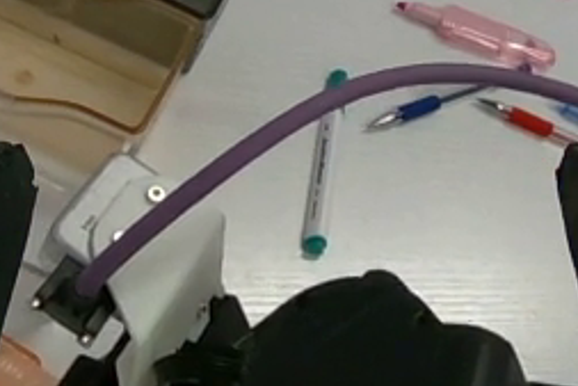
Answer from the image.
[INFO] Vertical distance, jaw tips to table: 12.3 in.
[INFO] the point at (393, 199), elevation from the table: 0.0 in.
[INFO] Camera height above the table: 17.2 in.
